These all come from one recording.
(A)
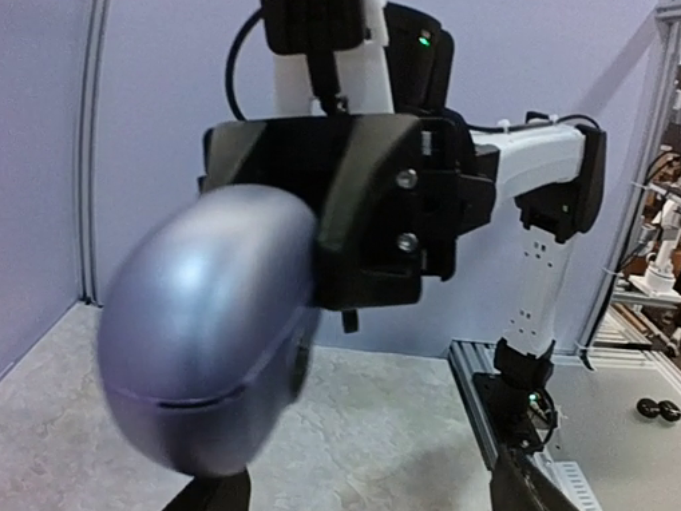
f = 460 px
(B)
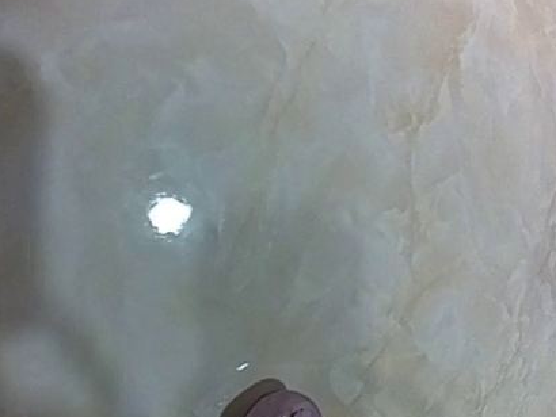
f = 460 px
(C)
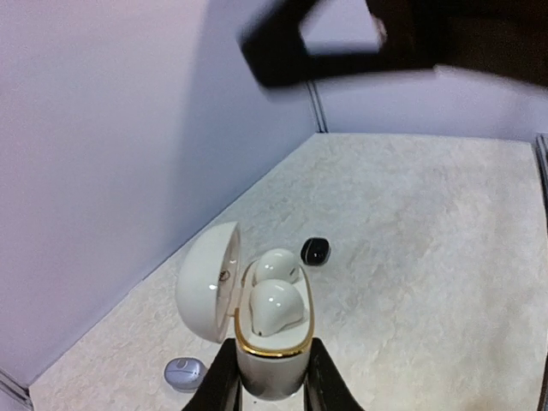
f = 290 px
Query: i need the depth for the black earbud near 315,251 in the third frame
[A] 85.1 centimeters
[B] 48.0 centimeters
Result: B
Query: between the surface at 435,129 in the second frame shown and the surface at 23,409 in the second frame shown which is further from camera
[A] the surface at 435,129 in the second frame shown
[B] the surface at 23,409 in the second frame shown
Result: A
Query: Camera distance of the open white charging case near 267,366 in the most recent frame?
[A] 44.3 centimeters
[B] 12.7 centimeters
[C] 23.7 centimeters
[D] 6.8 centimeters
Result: D
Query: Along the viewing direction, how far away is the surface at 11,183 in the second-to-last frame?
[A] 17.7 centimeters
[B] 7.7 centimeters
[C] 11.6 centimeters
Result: B
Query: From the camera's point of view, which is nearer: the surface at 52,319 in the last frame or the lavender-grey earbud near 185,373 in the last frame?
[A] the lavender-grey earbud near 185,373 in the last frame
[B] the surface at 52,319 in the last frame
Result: A
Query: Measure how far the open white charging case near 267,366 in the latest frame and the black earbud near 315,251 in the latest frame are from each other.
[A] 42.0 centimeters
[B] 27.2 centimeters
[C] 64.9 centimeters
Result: A
